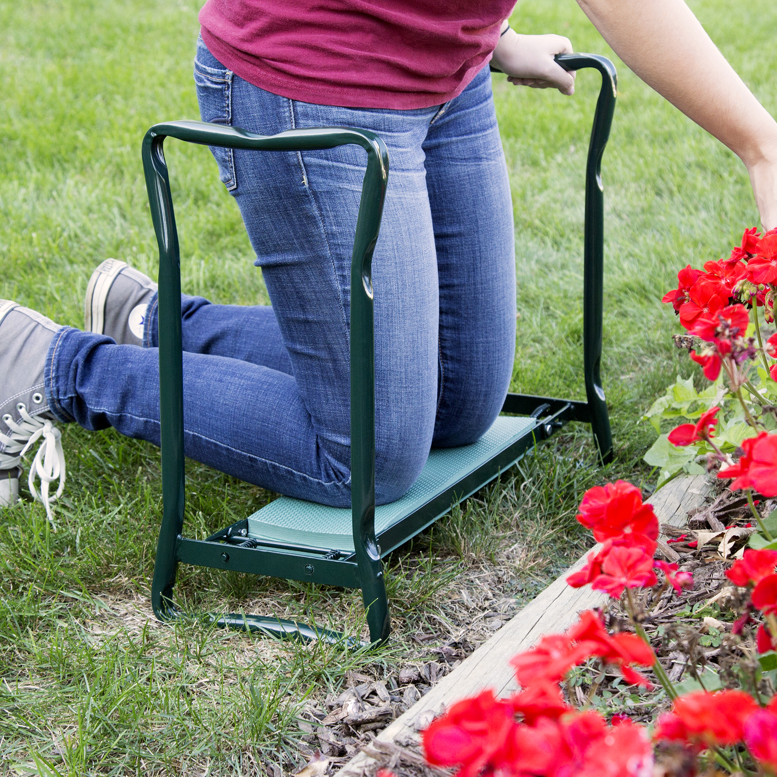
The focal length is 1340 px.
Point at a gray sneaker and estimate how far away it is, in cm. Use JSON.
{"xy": [117, 301], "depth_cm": 170.4}
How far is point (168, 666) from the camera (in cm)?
130.4
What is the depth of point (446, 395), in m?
1.544
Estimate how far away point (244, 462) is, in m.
1.443
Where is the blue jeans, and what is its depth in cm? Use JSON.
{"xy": [307, 320], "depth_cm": 135.1}
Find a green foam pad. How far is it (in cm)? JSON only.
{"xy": [422, 490], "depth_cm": 146.7}
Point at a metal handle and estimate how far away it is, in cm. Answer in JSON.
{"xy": [356, 338], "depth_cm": 120.2}
